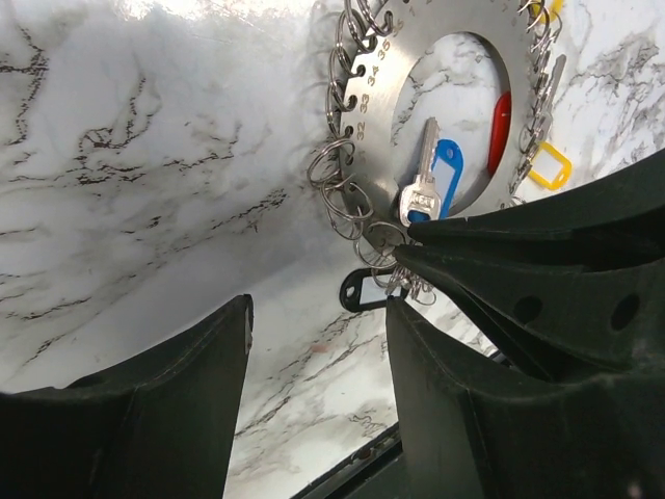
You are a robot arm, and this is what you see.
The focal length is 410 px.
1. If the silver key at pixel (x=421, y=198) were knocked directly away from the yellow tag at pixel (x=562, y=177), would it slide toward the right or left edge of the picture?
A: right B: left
B
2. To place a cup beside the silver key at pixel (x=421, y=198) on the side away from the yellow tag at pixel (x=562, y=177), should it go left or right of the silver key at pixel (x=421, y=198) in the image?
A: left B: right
A
